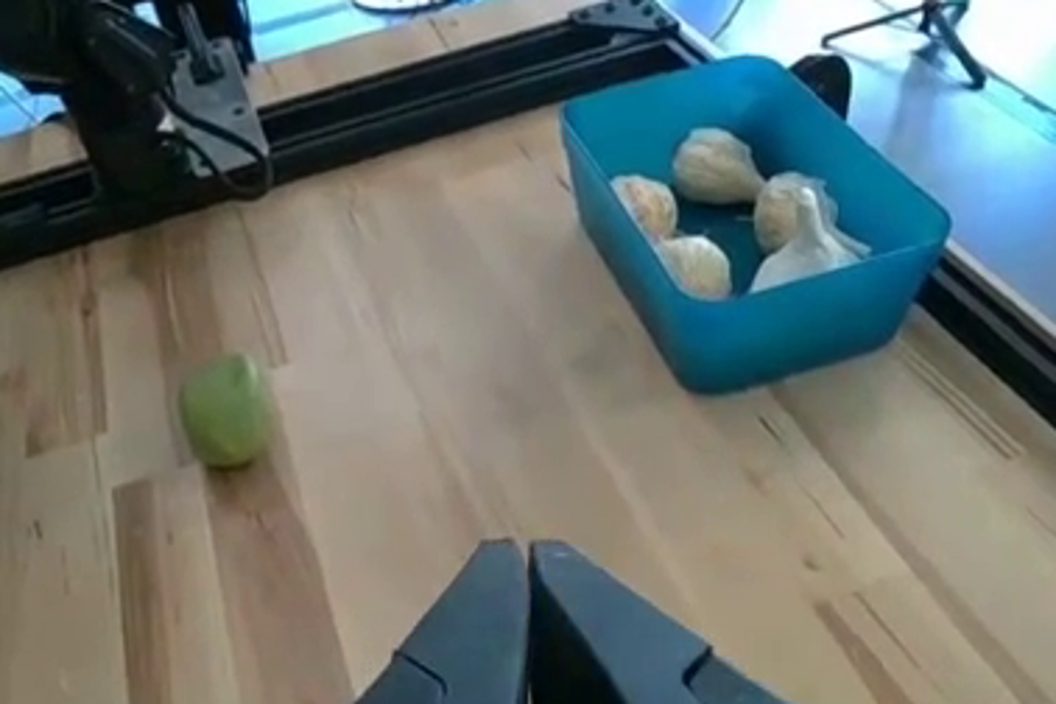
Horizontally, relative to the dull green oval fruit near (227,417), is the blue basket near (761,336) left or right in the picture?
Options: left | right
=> right
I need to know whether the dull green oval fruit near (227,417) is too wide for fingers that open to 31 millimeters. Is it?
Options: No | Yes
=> Yes
